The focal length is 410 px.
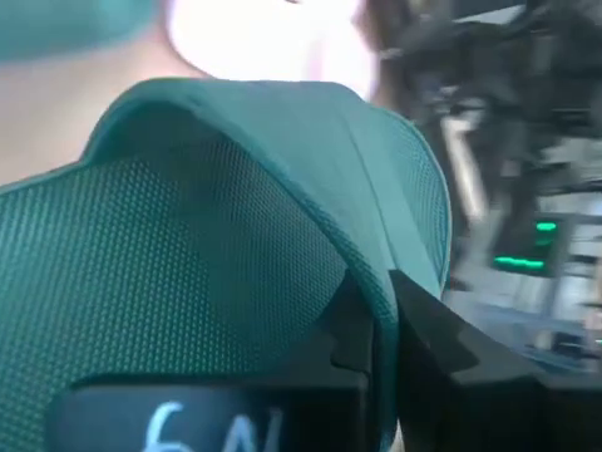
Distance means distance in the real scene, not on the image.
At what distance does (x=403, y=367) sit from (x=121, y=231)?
79 mm

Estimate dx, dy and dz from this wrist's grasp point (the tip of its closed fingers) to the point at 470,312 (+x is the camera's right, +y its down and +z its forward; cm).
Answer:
(133.7, 66.6, 306.3)

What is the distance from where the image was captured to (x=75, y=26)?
280 millimetres

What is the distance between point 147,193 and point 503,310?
369.2 cm

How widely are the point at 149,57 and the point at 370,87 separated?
0.296 metres

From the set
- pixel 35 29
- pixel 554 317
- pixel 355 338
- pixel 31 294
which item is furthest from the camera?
pixel 554 317

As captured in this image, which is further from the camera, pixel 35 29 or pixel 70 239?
pixel 35 29

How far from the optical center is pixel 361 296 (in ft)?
0.279

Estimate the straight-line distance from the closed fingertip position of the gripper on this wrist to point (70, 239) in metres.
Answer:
0.077

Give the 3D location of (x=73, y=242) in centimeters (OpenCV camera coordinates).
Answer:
(-5.7, 0.4, 10.7)

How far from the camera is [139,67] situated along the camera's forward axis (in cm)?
31.3

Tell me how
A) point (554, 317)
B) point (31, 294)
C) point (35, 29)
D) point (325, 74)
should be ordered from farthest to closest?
point (554, 317), point (325, 74), point (35, 29), point (31, 294)

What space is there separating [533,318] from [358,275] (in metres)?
3.660

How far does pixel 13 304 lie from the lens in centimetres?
9.9

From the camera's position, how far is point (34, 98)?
10.57 inches

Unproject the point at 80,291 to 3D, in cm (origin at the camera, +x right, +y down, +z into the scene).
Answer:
(-5.5, 1.6, 10.5)

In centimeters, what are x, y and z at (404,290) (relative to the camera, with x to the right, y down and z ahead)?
(2.3, 1.4, 9.0)

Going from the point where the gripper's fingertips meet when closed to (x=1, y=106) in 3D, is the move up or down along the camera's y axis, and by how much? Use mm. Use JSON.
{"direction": "up", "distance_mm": 90}

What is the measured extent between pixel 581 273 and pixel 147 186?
12.986 ft

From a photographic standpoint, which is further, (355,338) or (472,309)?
(472,309)

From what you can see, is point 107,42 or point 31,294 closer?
point 31,294

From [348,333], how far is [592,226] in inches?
165.77

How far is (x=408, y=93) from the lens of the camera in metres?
0.575

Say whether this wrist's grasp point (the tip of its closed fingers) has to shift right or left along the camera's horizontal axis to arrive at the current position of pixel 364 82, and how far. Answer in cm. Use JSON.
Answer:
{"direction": "right", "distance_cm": 6.3}

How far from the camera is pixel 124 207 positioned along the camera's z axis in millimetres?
113

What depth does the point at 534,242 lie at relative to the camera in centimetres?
330.3

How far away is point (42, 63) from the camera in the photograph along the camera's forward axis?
0.883 ft
